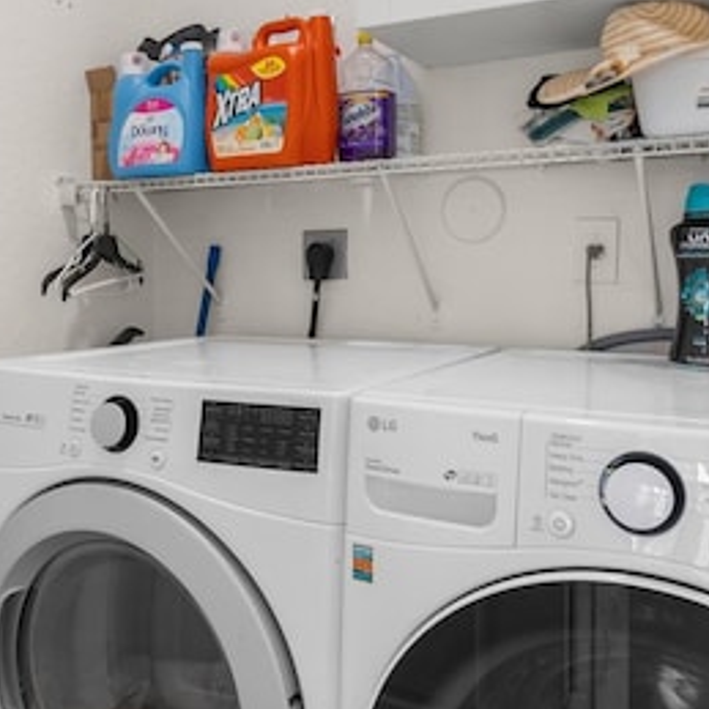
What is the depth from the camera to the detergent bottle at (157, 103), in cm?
179.7
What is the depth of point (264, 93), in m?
1.684
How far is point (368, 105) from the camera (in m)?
1.695
